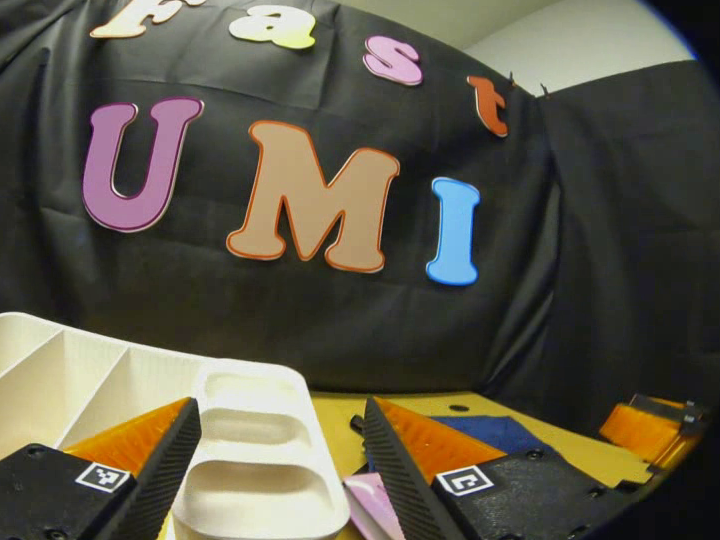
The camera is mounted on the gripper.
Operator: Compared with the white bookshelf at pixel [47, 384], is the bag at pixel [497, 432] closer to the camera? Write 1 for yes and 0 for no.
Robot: 0
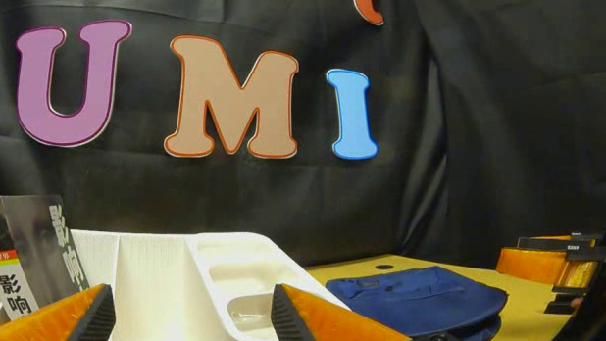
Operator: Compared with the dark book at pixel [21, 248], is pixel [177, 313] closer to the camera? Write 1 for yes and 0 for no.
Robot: 0
